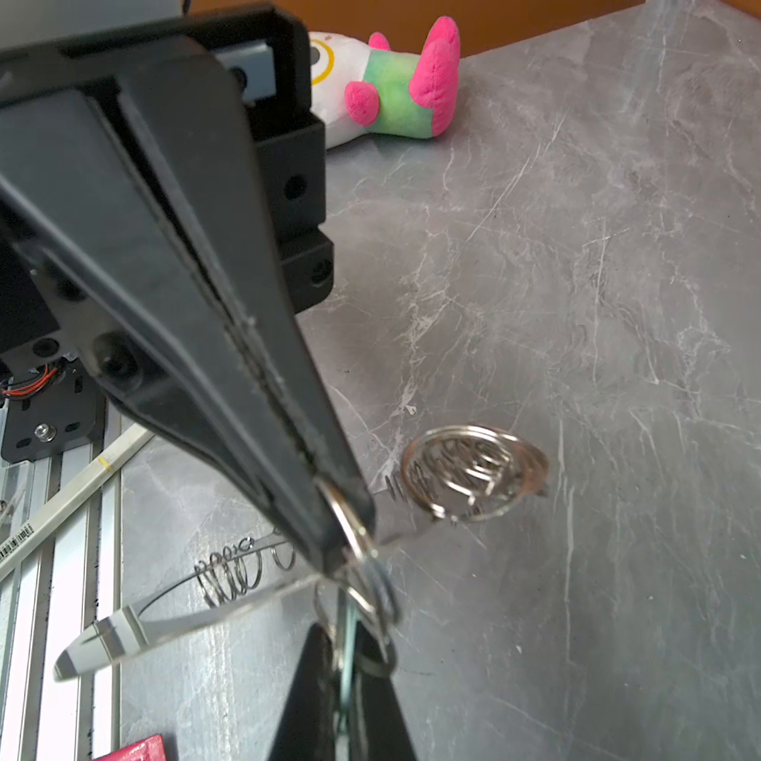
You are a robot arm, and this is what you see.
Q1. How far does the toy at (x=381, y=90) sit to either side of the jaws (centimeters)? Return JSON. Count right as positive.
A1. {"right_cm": 3}

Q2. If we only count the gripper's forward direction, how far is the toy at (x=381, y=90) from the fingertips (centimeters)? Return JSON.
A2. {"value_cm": 42}

